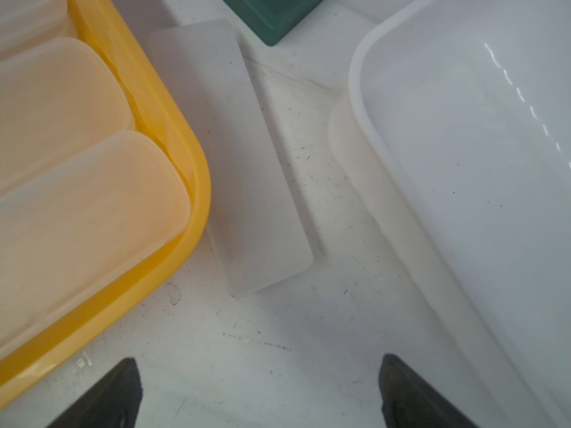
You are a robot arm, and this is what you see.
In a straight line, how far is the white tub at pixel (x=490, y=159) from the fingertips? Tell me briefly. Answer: Close to 30.2 centimeters.
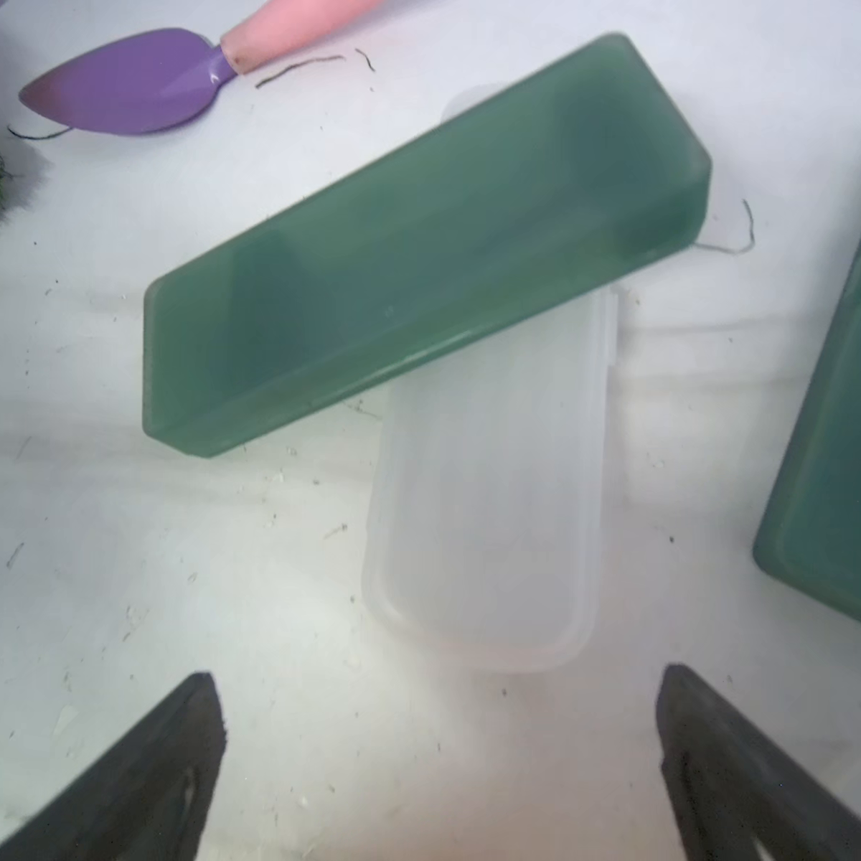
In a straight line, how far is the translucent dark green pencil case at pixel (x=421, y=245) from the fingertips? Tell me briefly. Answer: Close to 12.0 centimeters.
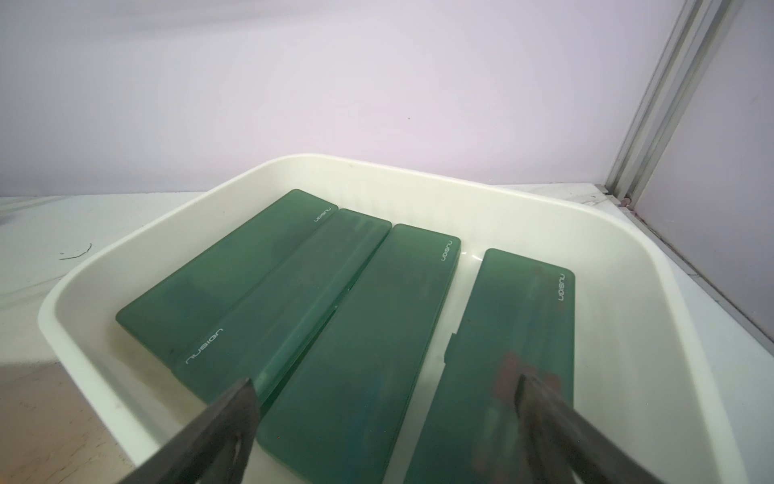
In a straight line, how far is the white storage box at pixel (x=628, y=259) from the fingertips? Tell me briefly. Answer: Close to 18.8 centimeters.
